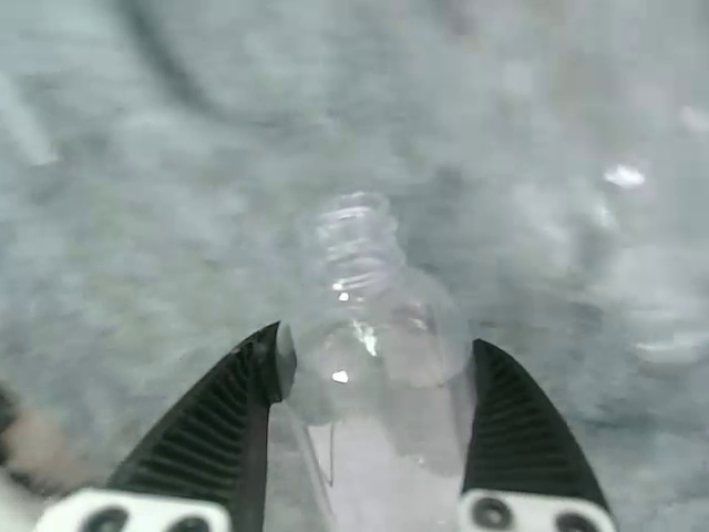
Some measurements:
how far away is point (91, 503) from the camera in this shot 7.6 centimetres or so.
How much farther from the camera is point (71, 288) than point (223, 88)? Point (71, 288) sits 2.8 centimetres further back.
For this image, determine the depth of point (31, 95). The depth is 11.0 centimetres.
Point (386, 258) and point (119, 391): which of them is farther from the lens? point (119, 391)
Estimate the distance between the camera and point (645, 176). Looks like 11.0 centimetres.
